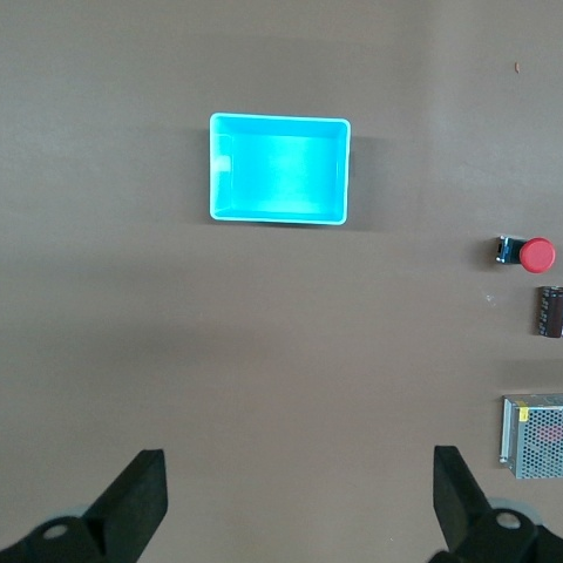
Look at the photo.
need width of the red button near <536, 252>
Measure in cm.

~3.9 centimeters

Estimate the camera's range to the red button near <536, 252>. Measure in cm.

~48.8 centimeters

